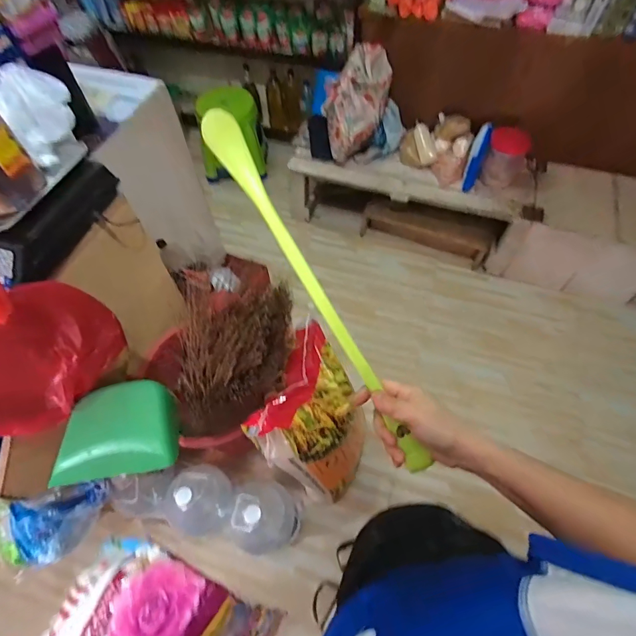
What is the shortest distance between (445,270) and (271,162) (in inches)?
42.90

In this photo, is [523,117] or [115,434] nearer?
[115,434]

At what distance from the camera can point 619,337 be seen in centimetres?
153.7

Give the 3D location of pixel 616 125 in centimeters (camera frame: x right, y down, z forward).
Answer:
(116.1, -74.8, 147.5)

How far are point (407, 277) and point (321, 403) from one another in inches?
41.29

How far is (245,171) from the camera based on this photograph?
40.0 cm

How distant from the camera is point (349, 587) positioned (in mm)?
503

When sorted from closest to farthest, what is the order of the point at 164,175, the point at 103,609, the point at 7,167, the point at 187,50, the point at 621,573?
the point at 621,573
the point at 103,609
the point at 7,167
the point at 164,175
the point at 187,50

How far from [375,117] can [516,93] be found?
0.55 m

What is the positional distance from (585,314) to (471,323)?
17.78 inches

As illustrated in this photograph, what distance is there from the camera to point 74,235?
72.6 centimetres

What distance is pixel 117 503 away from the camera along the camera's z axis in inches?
36.93

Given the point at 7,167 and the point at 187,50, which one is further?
the point at 187,50

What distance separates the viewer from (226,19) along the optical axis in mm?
1710

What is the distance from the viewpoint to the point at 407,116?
166.7cm

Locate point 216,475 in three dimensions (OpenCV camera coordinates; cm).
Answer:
(-28.1, 43.5, 105.0)

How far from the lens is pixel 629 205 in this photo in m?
1.37

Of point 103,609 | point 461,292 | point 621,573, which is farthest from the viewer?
point 461,292

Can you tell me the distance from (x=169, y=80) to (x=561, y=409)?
8.324 feet

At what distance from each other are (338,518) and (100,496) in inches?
27.70

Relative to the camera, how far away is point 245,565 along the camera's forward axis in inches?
44.92

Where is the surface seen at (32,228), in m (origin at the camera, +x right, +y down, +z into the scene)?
(-0.483, -0.152, 0.642)

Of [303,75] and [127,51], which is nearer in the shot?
[303,75]
